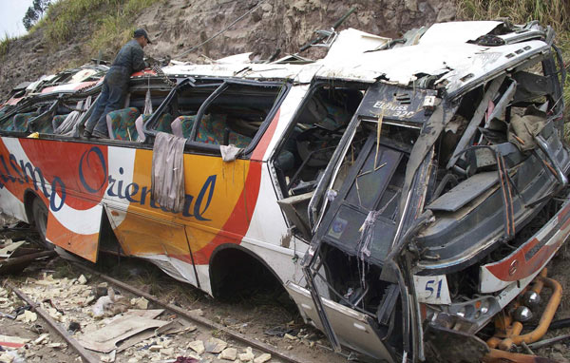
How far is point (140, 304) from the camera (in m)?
5.898
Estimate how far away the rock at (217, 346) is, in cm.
473.8
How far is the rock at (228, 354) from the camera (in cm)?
454.3
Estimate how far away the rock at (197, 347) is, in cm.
474.6
